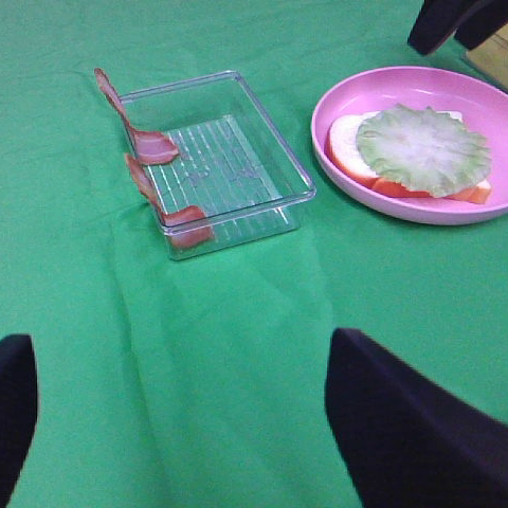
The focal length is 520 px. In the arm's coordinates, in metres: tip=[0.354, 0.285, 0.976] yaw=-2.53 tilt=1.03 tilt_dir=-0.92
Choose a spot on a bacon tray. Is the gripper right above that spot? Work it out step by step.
Bacon tray: at (266, 159)
Spot straight below the gripper: below the image
Gap right in the image ≈ 0.076 m
Gap up in the image ≈ 0.324 m
Image right, in the arm's axes = (cos(yaw), sin(yaw)) = (cos(-2.53), sin(-2.53)) = (-0.819, -0.574)
Image up, in the arm's axes = (-sin(yaw), cos(yaw)) = (0.574, -0.819)
Move = gap right × image right + gap up × image up = 0.076 × (-0.819, -0.574) + 0.324 × (0.574, -0.819) = (0.124, -0.309) m
Target = tip + move = (0.354, 0.285) + (0.124, -0.309) = (0.478, -0.024) m
Length of the move = √(0.124² + (-0.309)²) = 0.333 m
Lined up (within 0.02 m)? 0.333 ≥ 0.02, so no
